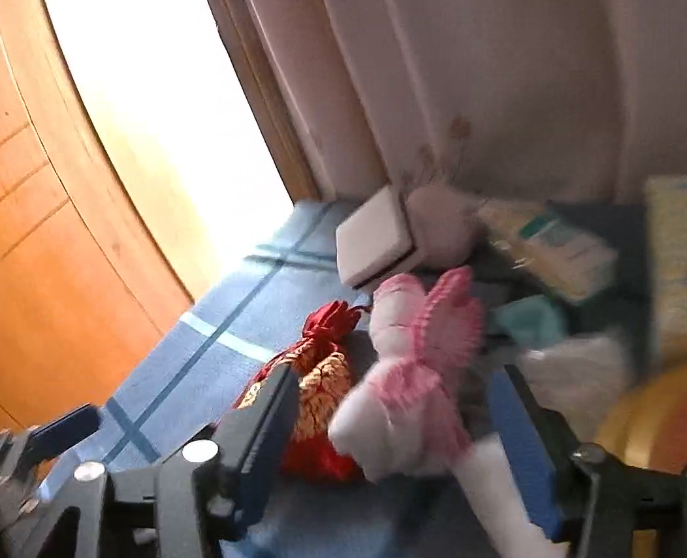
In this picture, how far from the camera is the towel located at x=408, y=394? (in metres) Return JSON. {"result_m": 0.156}
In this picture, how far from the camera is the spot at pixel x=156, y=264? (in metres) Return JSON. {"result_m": 1.160}
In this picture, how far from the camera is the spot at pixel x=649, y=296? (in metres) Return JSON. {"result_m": 0.188}
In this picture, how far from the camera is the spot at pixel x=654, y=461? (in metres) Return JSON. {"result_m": 0.087}
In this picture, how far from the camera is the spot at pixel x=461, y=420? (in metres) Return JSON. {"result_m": 0.161}
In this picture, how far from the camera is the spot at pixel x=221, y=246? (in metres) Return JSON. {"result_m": 1.347}
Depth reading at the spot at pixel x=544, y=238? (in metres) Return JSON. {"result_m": 0.208}
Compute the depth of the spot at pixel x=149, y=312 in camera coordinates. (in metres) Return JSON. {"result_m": 1.153}
